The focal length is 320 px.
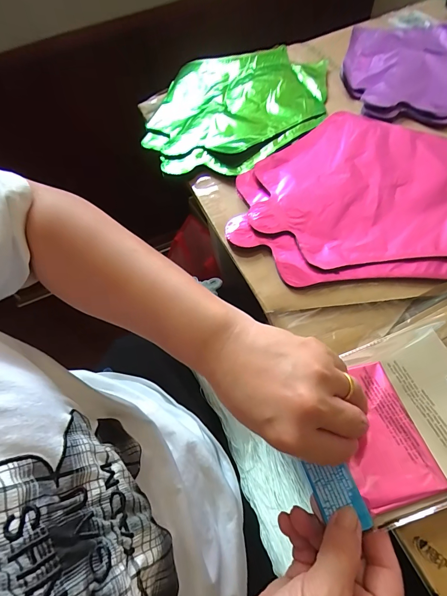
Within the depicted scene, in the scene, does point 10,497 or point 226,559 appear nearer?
point 10,497

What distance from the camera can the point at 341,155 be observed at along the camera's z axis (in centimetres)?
38.7

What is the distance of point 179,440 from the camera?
33.8 centimetres

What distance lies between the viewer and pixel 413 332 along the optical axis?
28.7cm

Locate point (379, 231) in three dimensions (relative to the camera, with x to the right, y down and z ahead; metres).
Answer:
(0.160, -0.069, 0.332)

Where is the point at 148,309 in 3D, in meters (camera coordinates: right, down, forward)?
(-0.055, 0.009, 0.239)

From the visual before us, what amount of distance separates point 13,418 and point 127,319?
10.1 centimetres

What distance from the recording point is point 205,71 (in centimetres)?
53.5

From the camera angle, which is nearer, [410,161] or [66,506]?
[66,506]

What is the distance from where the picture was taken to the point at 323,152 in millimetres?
394

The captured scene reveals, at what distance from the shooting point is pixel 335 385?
19.7 cm

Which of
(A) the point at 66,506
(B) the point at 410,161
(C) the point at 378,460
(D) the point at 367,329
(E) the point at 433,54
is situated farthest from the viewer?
(E) the point at 433,54

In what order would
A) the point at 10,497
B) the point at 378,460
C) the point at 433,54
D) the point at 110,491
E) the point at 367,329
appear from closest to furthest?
the point at 10,497 < the point at 110,491 < the point at 378,460 < the point at 367,329 < the point at 433,54

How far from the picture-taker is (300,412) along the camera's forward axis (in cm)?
18.2

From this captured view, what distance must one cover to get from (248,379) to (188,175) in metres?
0.295

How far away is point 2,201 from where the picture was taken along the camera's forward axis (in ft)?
0.721

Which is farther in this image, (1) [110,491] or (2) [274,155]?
(2) [274,155]

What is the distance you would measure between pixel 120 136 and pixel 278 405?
584mm

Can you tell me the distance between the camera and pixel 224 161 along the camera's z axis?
406 millimetres

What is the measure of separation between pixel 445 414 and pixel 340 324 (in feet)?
0.335

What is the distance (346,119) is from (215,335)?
0.376m

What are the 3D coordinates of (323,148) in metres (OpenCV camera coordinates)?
(0.123, -0.184, 0.397)

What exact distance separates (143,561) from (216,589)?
0.465ft
